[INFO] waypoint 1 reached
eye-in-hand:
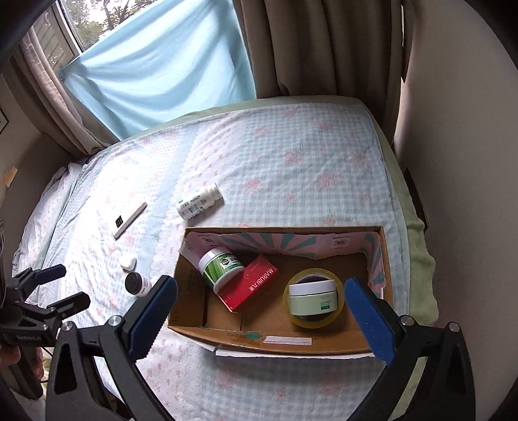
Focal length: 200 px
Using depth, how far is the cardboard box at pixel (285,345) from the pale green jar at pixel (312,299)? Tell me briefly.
Looks like 7.2 cm.
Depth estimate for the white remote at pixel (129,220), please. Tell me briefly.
It's about 50.9 cm away.
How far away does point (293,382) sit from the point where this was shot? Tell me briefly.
Close to 24.5 cm.
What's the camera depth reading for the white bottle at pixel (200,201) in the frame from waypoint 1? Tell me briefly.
Depth: 43.0 cm.
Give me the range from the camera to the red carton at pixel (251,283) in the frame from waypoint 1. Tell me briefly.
That's 31.3 cm.
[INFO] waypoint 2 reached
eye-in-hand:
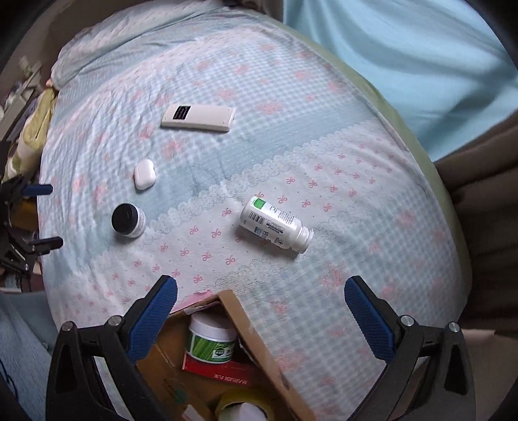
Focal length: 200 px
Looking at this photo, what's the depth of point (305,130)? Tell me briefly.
That's 36.3 cm.
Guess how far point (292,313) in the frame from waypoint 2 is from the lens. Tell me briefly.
About 28.5 cm.
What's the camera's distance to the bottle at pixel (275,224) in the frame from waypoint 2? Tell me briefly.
Depth: 27.5 cm.
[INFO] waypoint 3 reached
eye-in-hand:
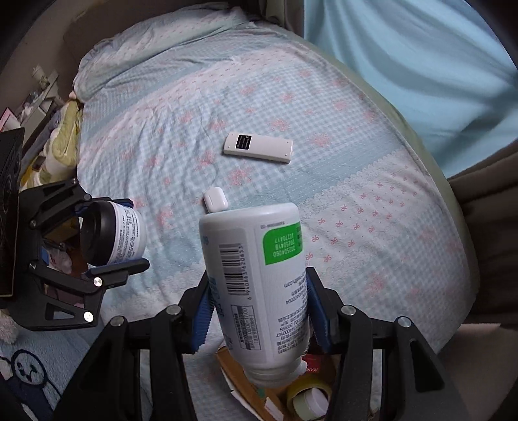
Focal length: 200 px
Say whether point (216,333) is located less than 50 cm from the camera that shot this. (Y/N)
Y
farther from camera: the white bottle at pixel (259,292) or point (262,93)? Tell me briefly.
point (262,93)
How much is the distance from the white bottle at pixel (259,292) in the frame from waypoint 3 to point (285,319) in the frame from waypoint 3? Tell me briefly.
Close to 1.9 cm.
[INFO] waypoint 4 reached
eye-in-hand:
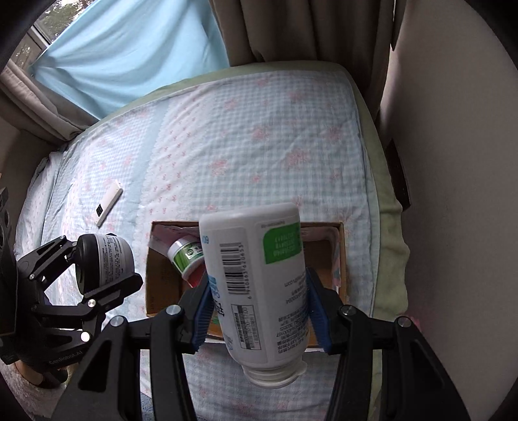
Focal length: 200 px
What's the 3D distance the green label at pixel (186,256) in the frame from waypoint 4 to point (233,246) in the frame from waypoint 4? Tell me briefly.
27.4 cm
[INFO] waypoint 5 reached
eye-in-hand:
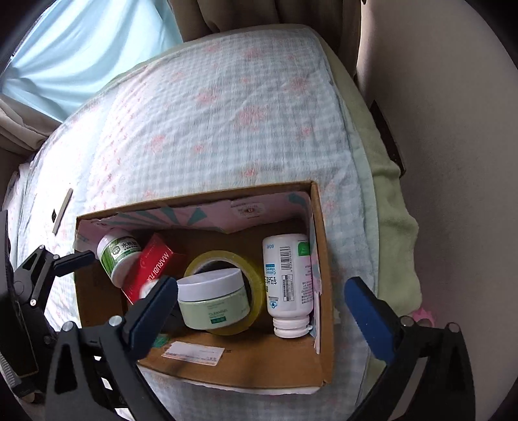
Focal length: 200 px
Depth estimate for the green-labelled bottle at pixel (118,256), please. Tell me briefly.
That's 20.5 cm.
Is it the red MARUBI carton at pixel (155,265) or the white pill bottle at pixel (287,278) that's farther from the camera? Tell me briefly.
The red MARUBI carton, it's more distant.
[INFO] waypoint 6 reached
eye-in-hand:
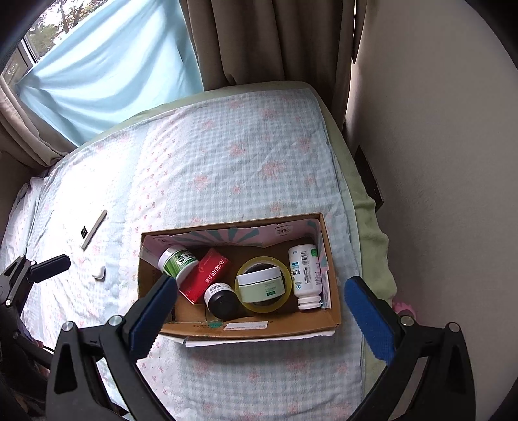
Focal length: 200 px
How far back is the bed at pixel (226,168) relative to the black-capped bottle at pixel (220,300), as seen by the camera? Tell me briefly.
Looks like 15.6 cm.
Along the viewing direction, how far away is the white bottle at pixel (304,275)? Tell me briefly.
Maybe 30.3 cm.
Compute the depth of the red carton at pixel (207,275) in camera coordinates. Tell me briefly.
33.3 cm from the camera.
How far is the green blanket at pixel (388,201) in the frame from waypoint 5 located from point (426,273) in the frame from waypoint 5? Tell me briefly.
25.6 cm
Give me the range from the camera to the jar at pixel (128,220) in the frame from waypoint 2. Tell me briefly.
Approximately 26.9 cm.
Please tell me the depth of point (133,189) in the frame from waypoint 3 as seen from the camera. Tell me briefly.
41.8 cm, roughly.
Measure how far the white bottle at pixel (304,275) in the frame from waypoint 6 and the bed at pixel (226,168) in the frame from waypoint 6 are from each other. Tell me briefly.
~30.0 cm
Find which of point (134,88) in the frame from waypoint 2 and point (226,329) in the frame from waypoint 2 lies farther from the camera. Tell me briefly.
I think point (134,88) in the frame from waypoint 2.
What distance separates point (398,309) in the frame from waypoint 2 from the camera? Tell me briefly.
I'd say 28.6 cm.
